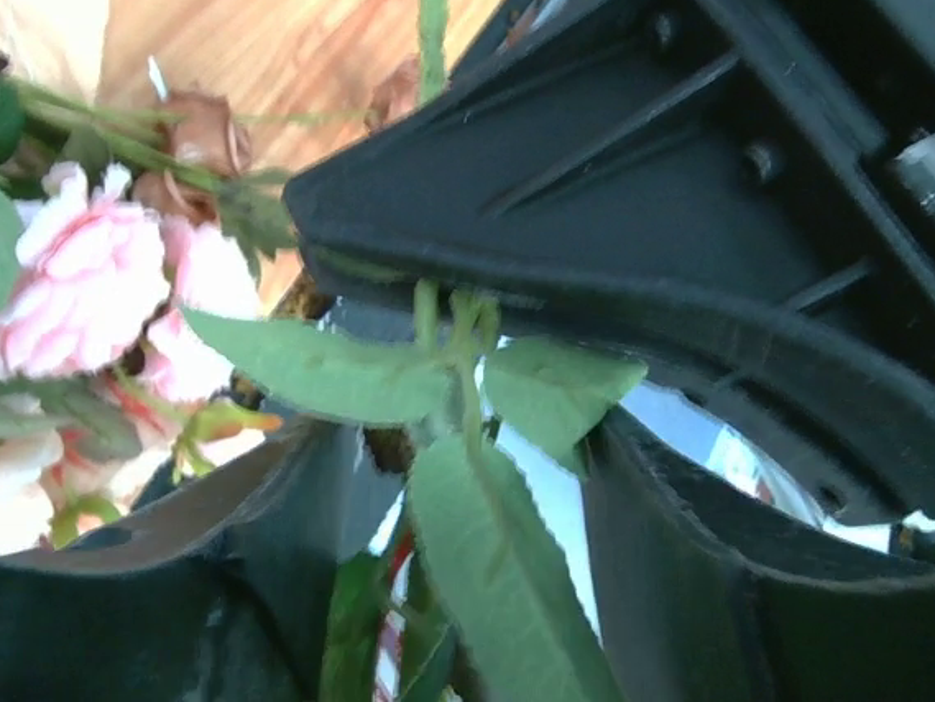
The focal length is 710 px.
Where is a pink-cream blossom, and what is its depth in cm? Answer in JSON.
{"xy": [186, 374], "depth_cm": 27.2}
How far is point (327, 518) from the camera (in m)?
0.105
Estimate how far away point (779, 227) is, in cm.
11.5
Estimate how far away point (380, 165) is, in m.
0.125
